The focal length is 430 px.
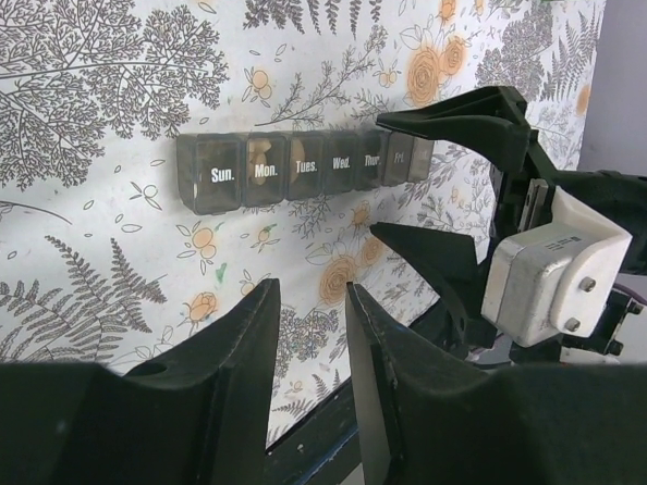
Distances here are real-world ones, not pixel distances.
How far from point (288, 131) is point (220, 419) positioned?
0.220 m

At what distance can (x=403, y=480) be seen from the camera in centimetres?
6.4

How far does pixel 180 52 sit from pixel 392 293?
0.896ft

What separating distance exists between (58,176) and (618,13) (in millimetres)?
668

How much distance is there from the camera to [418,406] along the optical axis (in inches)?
1.75

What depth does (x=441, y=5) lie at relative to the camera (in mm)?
320

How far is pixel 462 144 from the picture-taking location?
0.783 feet

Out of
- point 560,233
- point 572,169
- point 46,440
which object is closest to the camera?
point 46,440

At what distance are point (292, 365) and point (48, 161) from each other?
0.221 m

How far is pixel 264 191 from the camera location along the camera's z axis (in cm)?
23.4

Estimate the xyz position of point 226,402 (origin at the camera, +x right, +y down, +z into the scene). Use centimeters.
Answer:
(-1.4, 2.3, 6.2)

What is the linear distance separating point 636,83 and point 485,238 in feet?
1.043

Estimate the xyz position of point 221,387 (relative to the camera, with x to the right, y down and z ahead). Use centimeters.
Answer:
(-1.5, 2.1, 6.2)

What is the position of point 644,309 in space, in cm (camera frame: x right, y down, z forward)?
(31.9, 6.7, 42.5)

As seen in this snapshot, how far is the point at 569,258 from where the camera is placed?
0.164 meters

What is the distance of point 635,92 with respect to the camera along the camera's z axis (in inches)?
22.59

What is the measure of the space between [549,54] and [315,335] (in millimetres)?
398

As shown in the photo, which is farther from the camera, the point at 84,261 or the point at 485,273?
the point at 485,273

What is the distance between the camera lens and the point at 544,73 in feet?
1.538

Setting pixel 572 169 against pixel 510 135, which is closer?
pixel 510 135

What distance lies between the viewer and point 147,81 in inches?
7.73

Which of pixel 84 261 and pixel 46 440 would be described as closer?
pixel 46 440

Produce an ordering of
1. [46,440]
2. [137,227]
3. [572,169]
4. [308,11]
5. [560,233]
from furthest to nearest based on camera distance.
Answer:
[572,169] > [308,11] > [137,227] > [560,233] > [46,440]
